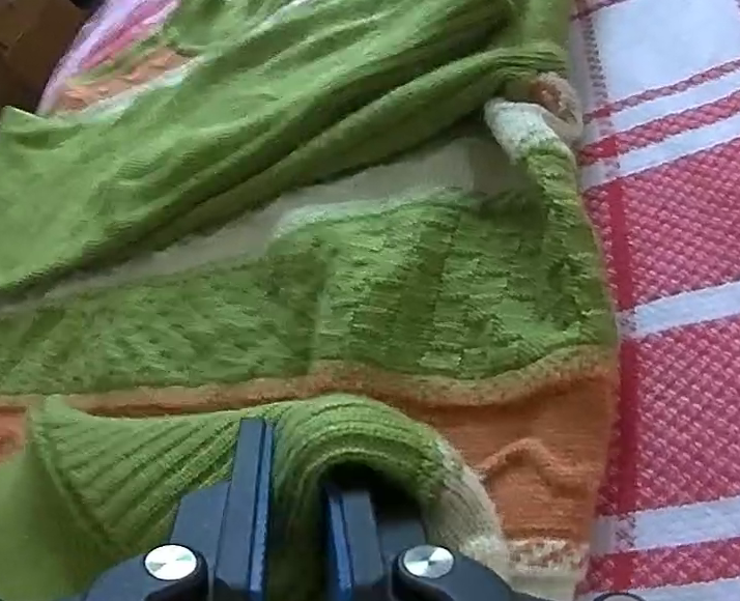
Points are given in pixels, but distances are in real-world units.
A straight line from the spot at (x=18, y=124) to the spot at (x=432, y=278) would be 14.8 in long.
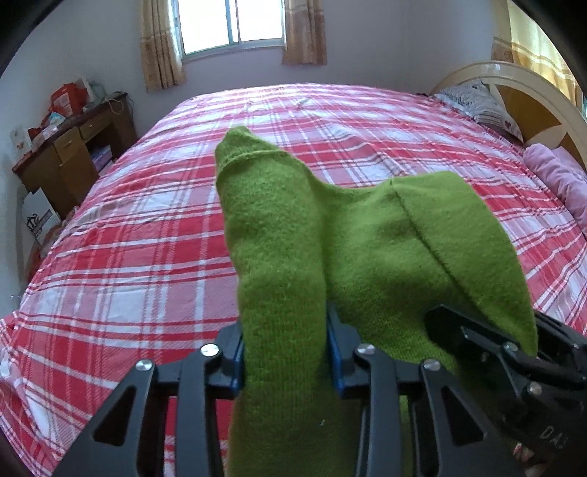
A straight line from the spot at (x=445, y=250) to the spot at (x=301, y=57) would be 82.2 in long.
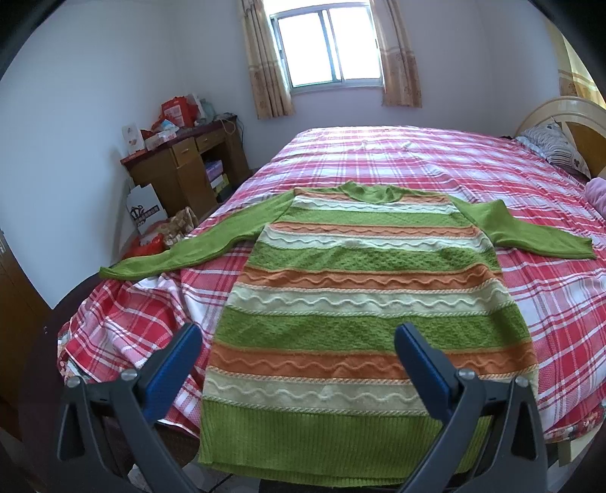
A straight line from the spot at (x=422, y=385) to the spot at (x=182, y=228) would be 67.8 in long.
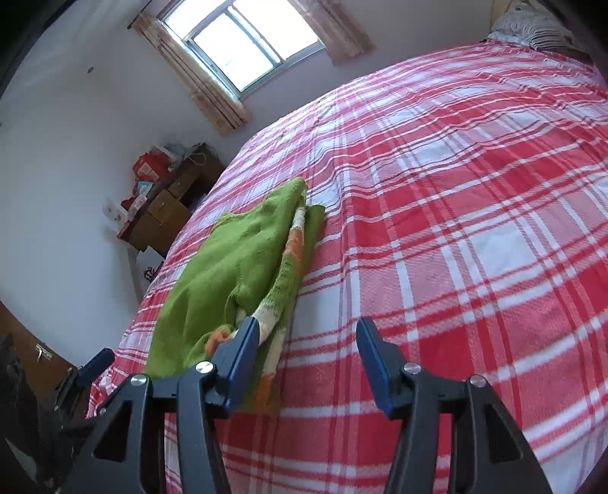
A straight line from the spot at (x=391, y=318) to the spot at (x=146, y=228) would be 76.7 in long.
